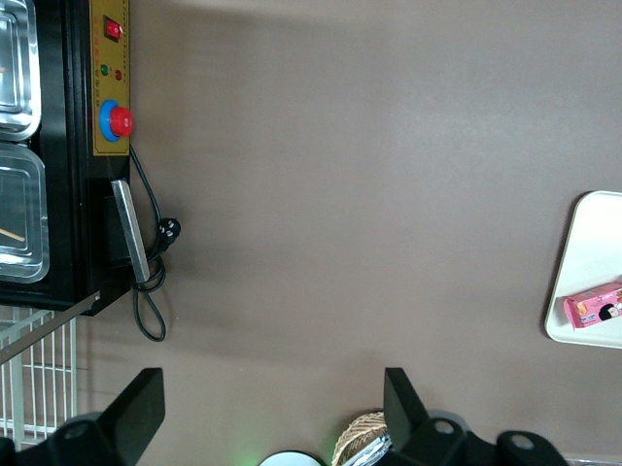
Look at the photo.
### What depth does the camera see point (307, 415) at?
I'd estimate 68.5 centimeters.

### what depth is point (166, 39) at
Point (166, 39) sits about 55.2 centimeters away.

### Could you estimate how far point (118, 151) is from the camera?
Maybe 54.1 centimeters.

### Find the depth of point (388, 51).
Estimated at 54.4 centimeters.

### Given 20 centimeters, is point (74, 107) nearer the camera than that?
No.

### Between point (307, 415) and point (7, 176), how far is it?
It's about 58.5 centimeters.

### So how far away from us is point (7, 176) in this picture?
45.7 centimeters.

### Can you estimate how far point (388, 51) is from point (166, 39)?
Somewhere around 32.6 centimeters.

